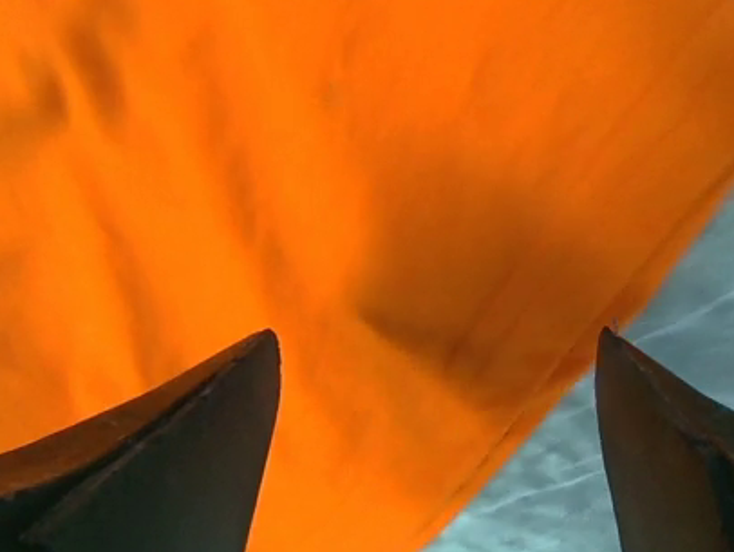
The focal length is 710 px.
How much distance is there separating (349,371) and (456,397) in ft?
0.090

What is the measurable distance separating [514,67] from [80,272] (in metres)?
0.128

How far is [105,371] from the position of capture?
0.211m

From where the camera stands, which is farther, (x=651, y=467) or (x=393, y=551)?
(x=393, y=551)

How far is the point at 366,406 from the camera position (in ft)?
0.605

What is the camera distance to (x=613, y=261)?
145 millimetres

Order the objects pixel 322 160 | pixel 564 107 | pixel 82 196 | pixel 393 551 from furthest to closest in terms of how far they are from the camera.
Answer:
pixel 393 551, pixel 82 196, pixel 322 160, pixel 564 107

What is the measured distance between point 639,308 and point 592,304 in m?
0.010

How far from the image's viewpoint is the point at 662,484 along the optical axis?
94mm

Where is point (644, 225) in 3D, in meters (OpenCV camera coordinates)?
(0.056, -0.010, 0.139)

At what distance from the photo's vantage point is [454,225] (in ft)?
0.501

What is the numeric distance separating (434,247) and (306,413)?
0.063m

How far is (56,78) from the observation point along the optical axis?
17.0 centimetres

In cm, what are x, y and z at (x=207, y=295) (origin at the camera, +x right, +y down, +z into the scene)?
(-4.0, 0.5, 18.5)

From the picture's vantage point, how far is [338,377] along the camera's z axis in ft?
0.600

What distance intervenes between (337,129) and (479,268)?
43mm

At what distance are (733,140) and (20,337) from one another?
7.73 inches

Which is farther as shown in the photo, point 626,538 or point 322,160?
point 322,160

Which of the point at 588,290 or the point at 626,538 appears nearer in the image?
the point at 626,538

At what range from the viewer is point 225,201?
0.171m

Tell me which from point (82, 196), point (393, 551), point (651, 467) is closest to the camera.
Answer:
point (651, 467)

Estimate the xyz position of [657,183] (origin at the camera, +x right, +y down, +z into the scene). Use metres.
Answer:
(0.057, -0.018, 0.134)

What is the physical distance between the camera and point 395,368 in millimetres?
176
